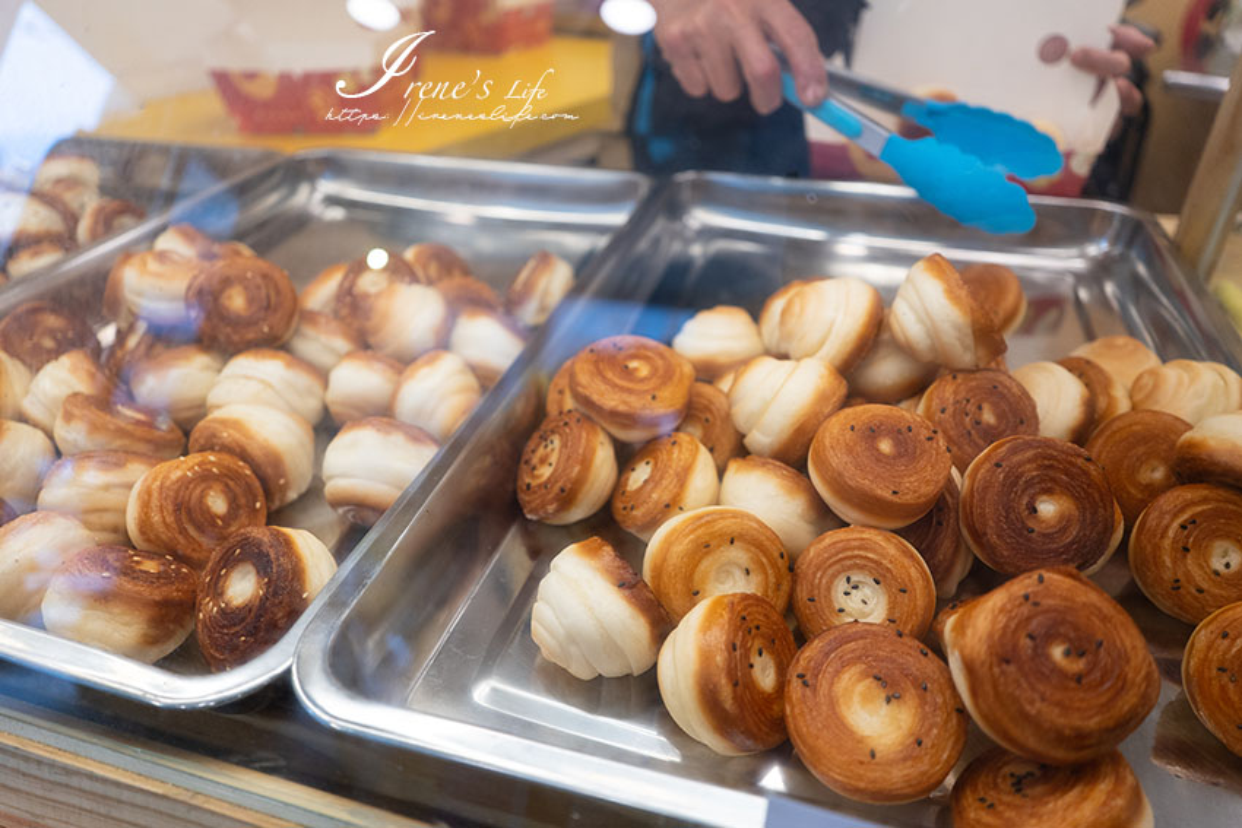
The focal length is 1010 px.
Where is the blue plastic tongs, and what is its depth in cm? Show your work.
Pixel: (943, 154)
Endpoints: (782, 78), (1051, 174)
Apparent size = √((1051 − 782)² + (174 − 78)²) = 286 px
True size ≈ 13.2 cm
Distance = focal length × true size ÷ apparent size = 1010 × 13.2 ÷ 286 = 46.6 cm
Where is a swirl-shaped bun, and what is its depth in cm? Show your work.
Pixel: (1051, 668)
Endpoints: (951, 615), (1144, 717)
Apparent size = √((1144 − 951)² + (717 − 615)²) = 218 px
True size ≈ 6.0 cm
Distance = focal length × true size ÷ apparent size = 1010 × 6.0 ÷ 218 = 27.8 cm
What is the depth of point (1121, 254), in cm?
54.7
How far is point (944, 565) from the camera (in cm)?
35.6
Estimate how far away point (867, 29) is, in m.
0.493
